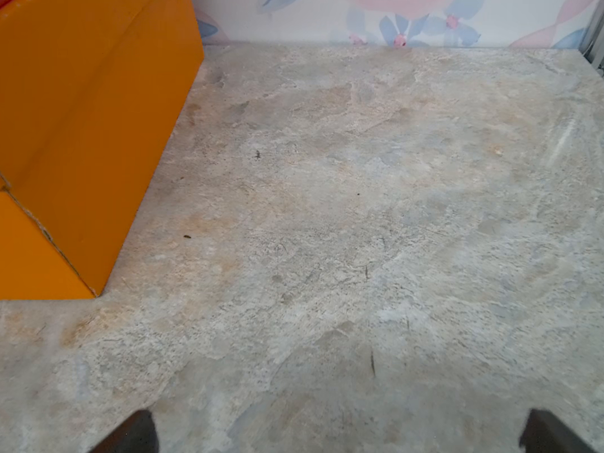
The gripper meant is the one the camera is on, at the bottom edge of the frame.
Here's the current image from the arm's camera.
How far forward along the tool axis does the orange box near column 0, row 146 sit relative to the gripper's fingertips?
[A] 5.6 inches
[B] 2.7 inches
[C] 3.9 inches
B
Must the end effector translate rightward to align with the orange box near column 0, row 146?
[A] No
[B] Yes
A
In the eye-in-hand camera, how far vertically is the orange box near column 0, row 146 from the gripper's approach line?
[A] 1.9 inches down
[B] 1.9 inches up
B
